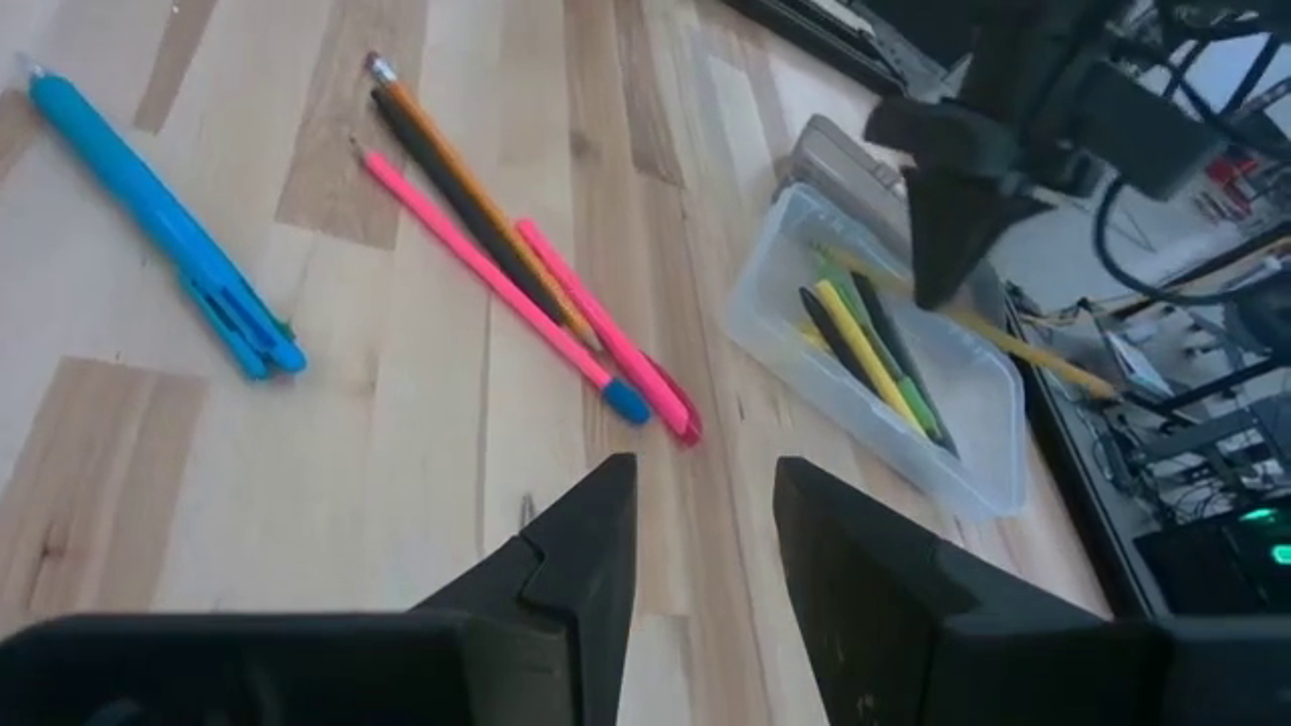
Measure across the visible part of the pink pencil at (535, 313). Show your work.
Physical span ~ 17.4 cm
Edge pixels: (368, 151), (646, 421)
Apparent span = sqrt((646 - 368)**2 + (421 - 151)**2) = 388 px
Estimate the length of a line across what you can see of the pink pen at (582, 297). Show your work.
Physical span ~ 13.7 cm
Edge pixels: (519, 220), (698, 438)
Apparent span = sqrt((698 - 519)**2 + (438 - 220)**2) = 282 px
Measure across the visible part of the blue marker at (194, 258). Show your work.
Physical span ~ 13.3 cm
Edge pixels: (48, 73), (284, 372)
Apparent span = sqrt((284 - 48)**2 + (372 - 73)**2) = 381 px
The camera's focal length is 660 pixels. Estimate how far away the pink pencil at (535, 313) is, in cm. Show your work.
Distance from the camera = focal length * physical span / apparent span = 660 * 17.4 / 388 = 29.6 cm
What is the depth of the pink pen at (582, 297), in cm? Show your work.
Distance from the camera = focal length * physical span / apparent span = 660 * 13.7 / 282 = 32.1 cm
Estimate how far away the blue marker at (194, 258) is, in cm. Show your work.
Distance from the camera = focal length * physical span / apparent span = 660 * 13.3 / 381 = 23.0 cm
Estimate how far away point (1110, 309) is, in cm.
325.4
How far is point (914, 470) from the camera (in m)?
0.379
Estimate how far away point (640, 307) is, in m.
0.345
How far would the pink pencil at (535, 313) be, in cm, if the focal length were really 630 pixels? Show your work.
Distance from the camera = focal length * physical span / apparent span = 630 * 17.4 / 388 = 28.3 cm
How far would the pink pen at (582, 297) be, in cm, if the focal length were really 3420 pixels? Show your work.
Distance from the camera = focal length * physical span / apparent span = 3420 * 13.7 / 282 = 166.1 cm
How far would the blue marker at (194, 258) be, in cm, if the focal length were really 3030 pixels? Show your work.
Distance from the camera = focal length * physical span / apparent span = 3030 * 13.3 / 381 = 105.8 cm
